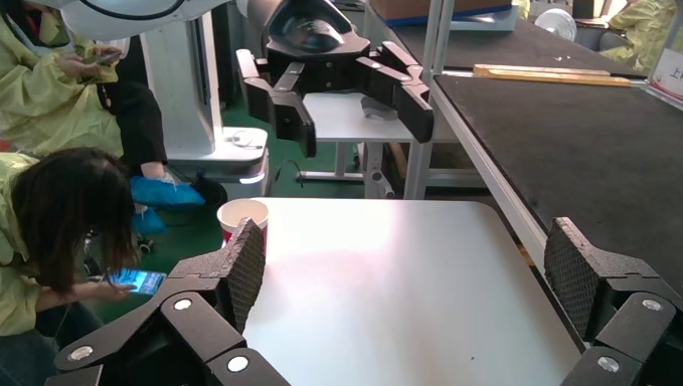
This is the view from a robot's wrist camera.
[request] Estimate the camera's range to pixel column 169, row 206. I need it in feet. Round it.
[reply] about 6 feet
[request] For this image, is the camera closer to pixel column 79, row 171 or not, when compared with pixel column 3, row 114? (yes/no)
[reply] yes
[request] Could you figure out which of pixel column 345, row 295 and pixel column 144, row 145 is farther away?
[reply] pixel column 144, row 145
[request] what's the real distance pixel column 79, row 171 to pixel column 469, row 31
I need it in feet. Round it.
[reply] about 4 feet
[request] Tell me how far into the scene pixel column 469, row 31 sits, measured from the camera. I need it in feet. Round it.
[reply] about 5 feet
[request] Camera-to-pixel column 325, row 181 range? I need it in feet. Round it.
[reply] about 9 feet
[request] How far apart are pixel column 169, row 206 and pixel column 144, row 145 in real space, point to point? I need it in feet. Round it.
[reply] about 1 foot
